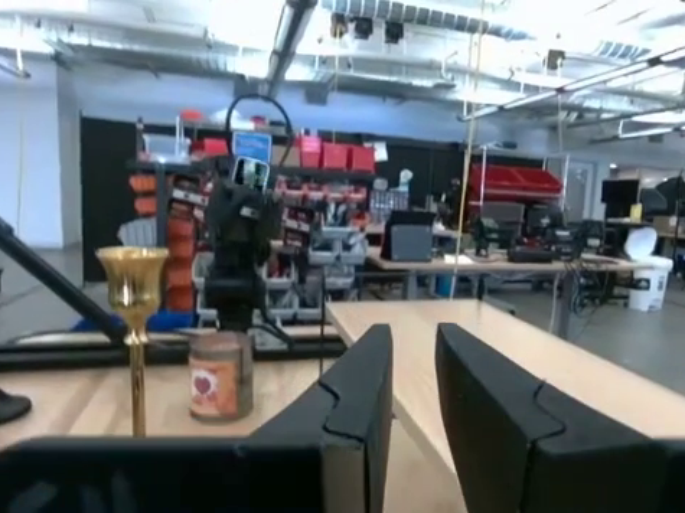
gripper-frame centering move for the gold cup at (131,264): left by 123 mm, then down by 23 mm
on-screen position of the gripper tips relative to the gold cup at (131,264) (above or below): below
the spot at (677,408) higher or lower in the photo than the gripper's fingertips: lower
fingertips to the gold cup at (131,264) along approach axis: 111 mm
